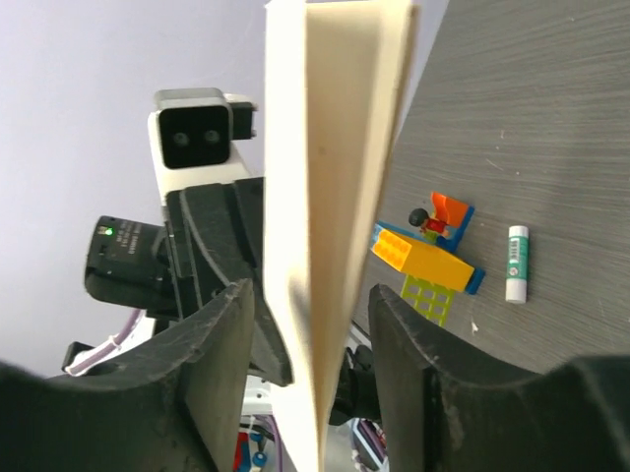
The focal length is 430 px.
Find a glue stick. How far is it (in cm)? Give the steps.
Position in the image: (519, 231)
Opposite edges: (516, 303), (518, 225)
Size in pixels = √((518 - 516)² + (303 - 225)²) = 78 px
Real size ≈ 8.4 cm
Distance from the camera = focal length · real size / size in pixels = 430 · 8.4 / 78 = 46.3 cm
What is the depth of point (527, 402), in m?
0.044
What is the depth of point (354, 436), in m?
0.632
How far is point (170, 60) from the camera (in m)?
0.669
